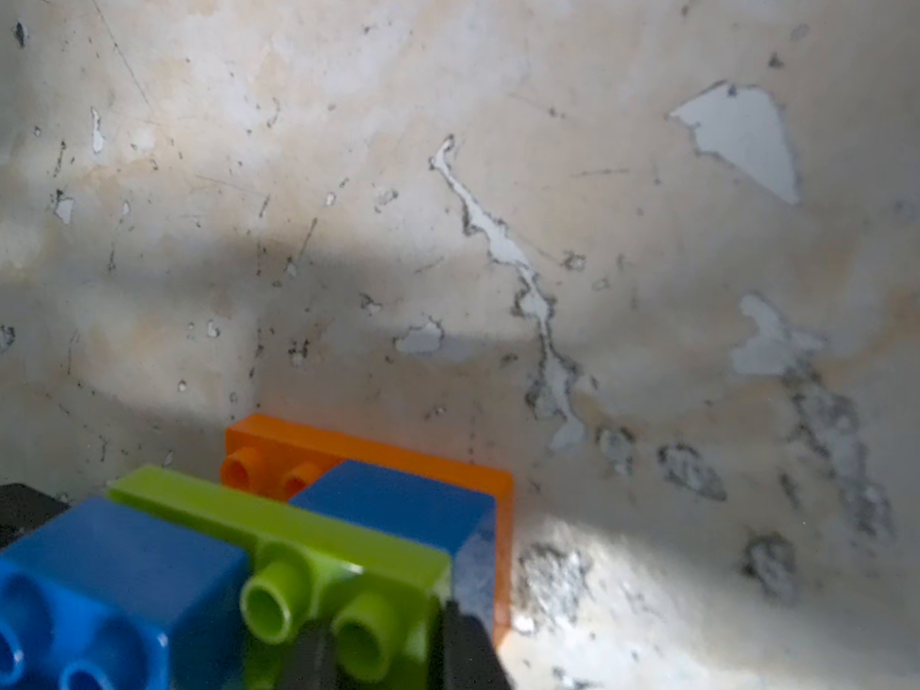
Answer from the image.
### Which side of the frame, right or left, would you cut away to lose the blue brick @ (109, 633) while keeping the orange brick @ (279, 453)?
left

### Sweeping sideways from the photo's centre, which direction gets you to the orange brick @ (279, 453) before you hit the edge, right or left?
left

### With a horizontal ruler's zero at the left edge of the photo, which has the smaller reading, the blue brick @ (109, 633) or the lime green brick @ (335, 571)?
the blue brick

